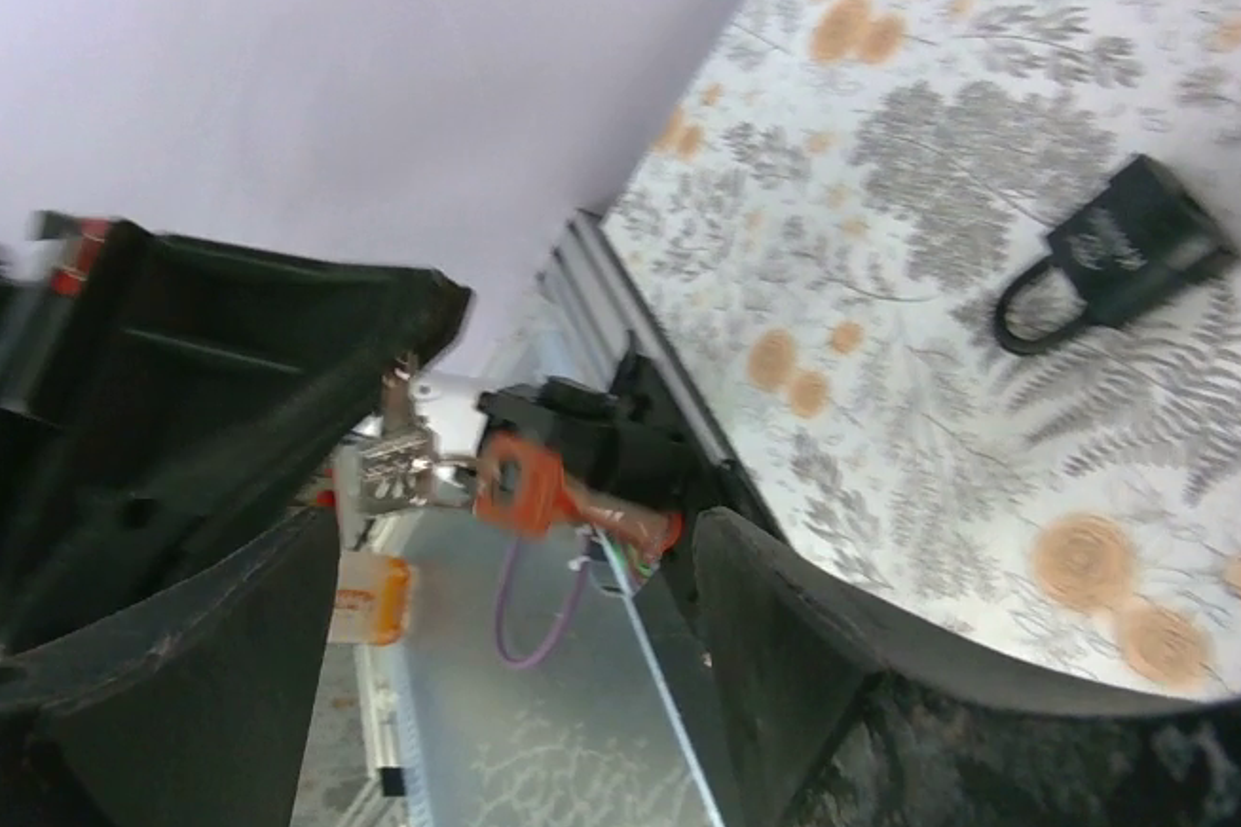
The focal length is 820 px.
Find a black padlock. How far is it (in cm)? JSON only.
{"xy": [1143, 245], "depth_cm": 31.9}
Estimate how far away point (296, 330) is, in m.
0.179
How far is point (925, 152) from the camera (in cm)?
44.8
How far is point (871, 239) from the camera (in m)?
0.467
